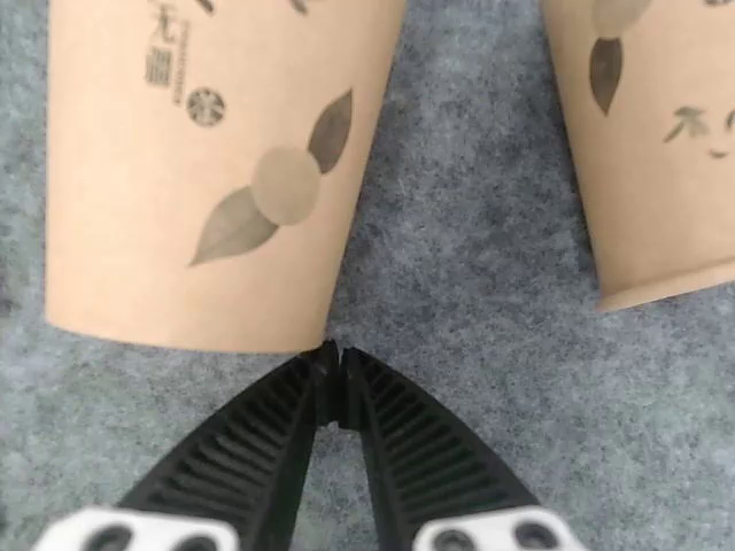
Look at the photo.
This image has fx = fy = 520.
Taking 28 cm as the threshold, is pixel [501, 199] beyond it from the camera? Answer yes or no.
No.
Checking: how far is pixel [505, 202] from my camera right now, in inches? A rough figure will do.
The camera is 6 in from pixel [505, 202].
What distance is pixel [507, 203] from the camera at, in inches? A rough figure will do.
That's 6 in.
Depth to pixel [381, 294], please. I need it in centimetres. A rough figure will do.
Looks like 14 cm.
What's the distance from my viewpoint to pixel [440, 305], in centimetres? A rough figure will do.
14 cm from the camera.
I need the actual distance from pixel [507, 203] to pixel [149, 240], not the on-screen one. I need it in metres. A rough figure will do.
0.10 m or so.
